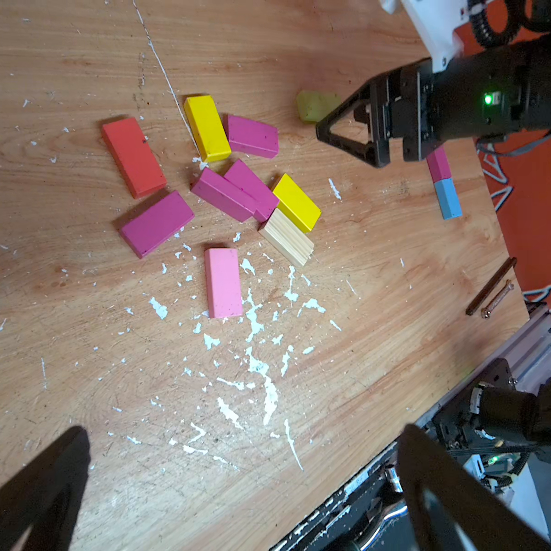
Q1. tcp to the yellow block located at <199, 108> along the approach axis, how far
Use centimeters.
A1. Looks like 27.1 centimeters.

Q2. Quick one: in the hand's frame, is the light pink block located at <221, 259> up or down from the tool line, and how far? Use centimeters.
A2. Go 3.5 centimeters down.

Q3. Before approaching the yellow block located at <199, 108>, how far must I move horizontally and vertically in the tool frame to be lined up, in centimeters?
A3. The gripper should go 4.1 centimeters left and 8.1 centimeters up.

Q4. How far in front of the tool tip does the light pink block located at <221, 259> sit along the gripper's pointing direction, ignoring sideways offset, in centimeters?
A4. 19.6 centimeters in the pointing direction.

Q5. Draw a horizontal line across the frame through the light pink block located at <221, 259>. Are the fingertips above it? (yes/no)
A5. No.

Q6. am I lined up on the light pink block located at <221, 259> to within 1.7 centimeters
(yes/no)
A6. No.

